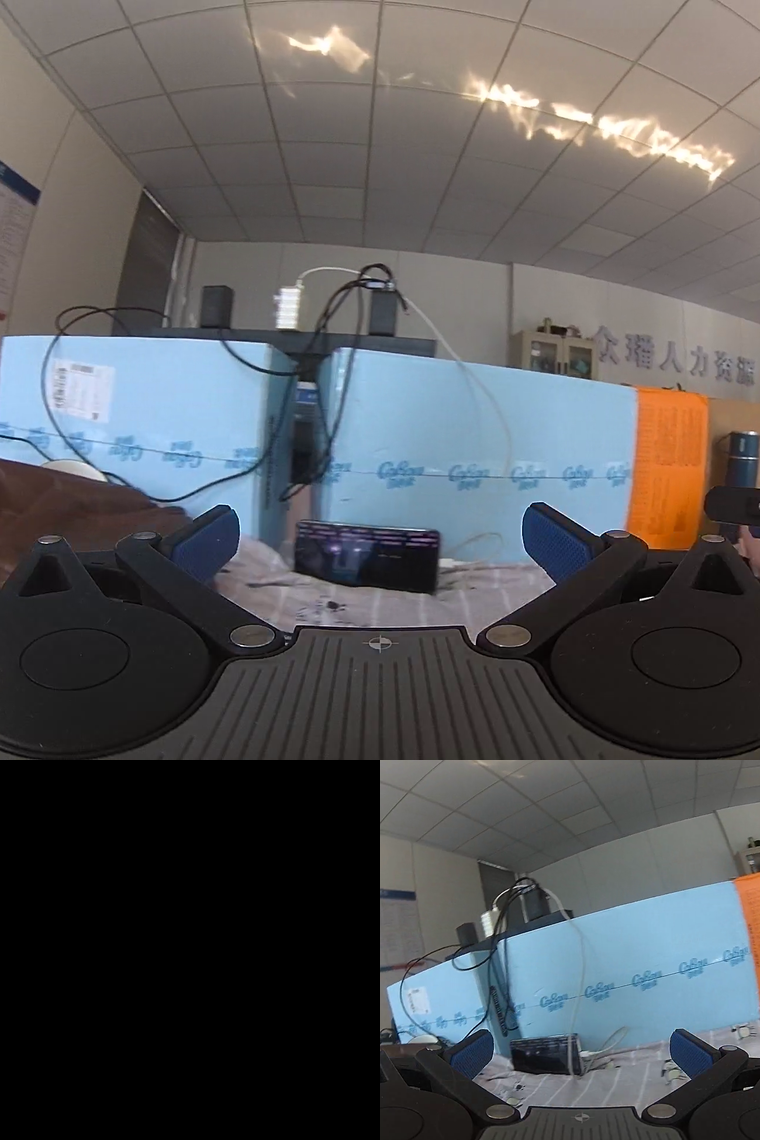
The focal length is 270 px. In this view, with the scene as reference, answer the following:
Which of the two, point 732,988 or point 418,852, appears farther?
point 418,852

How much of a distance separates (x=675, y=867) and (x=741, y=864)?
100.4 centimetres

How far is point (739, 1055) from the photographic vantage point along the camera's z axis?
0.074 meters

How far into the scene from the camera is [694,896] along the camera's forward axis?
17.72 inches

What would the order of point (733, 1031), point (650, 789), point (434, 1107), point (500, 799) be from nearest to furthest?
point (434, 1107)
point (733, 1031)
point (500, 799)
point (650, 789)

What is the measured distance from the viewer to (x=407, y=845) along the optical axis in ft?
7.783

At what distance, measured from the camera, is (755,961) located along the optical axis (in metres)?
0.463

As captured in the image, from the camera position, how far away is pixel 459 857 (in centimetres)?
311.6

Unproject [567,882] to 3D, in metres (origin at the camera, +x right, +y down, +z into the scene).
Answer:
(-0.056, -1.098, 4.385)

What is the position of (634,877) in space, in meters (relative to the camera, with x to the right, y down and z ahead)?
(0.958, -1.099, 3.980)

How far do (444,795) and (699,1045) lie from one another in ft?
8.706

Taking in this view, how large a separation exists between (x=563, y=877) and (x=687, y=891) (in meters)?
4.099

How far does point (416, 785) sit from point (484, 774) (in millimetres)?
593

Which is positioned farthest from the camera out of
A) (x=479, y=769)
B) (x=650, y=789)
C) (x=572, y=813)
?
(x=572, y=813)

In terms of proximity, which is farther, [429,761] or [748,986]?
[429,761]

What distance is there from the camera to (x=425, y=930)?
244.7 cm

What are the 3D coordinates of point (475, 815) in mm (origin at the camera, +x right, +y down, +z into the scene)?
(-990, -1402, 2494)

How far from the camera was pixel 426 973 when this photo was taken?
25.53 inches

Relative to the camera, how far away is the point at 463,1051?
0.097 m

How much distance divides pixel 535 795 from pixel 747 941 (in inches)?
104.60

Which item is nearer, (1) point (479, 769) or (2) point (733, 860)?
(1) point (479, 769)

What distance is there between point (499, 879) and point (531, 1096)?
381.4 cm

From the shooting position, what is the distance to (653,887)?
3.887 metres
